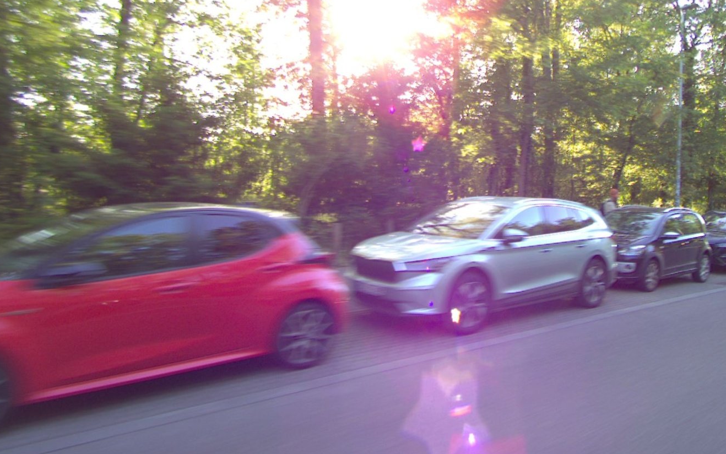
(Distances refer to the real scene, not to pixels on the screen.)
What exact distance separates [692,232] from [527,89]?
7158 millimetres

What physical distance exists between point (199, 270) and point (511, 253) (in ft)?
12.8

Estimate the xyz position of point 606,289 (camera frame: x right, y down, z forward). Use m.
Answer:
(3.78, 0.94, 8.23)

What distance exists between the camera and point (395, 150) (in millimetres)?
12569

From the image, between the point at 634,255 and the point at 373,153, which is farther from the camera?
the point at 373,153

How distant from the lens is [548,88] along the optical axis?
15173 millimetres

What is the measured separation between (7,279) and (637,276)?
9188mm

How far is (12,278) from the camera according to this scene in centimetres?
391

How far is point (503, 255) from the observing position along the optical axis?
6.74 metres

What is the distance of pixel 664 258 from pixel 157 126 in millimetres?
9374

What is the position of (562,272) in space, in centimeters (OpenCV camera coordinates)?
(283, 62, 755)

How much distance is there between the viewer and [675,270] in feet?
32.8

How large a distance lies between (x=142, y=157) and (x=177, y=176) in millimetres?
1103

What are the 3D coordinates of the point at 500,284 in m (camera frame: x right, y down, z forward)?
(1.73, 0.68, 6.72)

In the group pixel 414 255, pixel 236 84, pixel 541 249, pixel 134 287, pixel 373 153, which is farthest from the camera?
pixel 236 84

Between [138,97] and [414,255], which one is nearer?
[414,255]

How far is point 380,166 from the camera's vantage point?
1426 cm

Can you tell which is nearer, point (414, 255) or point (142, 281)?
point (142, 281)

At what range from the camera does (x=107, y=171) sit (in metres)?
9.64

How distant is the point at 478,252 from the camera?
6.56 m

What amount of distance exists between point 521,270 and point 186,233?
13.9ft

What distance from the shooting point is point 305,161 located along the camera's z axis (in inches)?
518

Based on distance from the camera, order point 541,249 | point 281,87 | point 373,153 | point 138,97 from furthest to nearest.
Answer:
point 281,87
point 373,153
point 138,97
point 541,249
